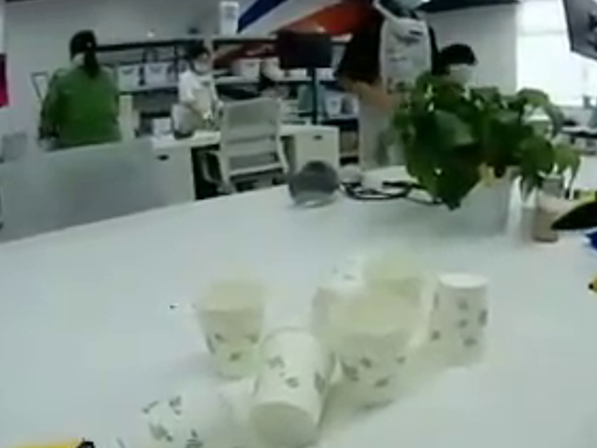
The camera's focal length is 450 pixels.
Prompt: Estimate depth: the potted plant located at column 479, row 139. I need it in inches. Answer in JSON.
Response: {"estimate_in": 29}

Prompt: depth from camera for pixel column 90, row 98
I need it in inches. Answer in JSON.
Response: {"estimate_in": 86}

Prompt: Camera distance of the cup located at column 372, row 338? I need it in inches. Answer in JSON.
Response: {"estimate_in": 14}

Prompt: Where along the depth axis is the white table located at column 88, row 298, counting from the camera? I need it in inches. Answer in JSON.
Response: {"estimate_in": 25}

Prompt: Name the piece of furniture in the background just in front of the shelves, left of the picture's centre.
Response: An office chair

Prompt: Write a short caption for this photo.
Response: Patterned paper cups stand and lie on a white table in a busy office.

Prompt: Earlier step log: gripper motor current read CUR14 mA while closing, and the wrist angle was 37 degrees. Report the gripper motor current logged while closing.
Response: CUR14 mA

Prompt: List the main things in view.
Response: Paper cups, a white table, a leafy green plant, an office chair, shelves and several people.

